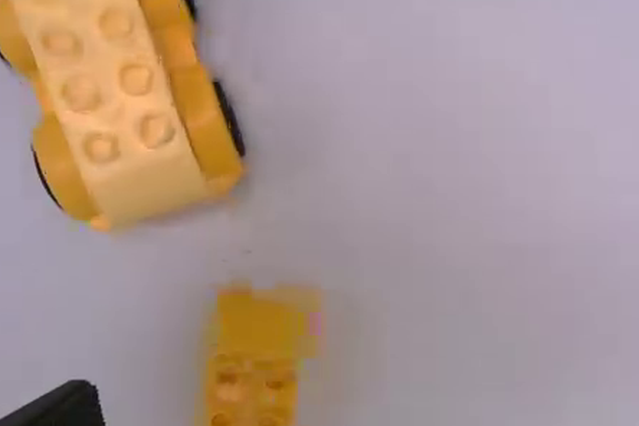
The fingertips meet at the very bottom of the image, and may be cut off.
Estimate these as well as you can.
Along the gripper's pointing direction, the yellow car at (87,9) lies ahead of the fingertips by 9.9 cm.
